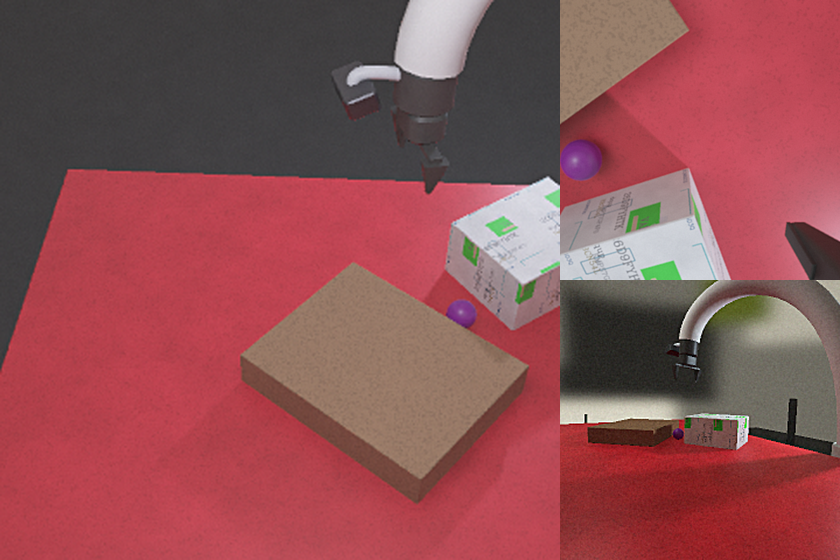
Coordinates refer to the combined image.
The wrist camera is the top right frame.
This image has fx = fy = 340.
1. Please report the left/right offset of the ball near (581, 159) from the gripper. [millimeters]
left 60 mm
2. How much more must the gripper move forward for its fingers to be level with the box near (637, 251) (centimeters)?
~10.6 cm
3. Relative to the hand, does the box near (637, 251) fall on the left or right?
left
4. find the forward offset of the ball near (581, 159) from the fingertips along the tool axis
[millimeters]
~156 mm
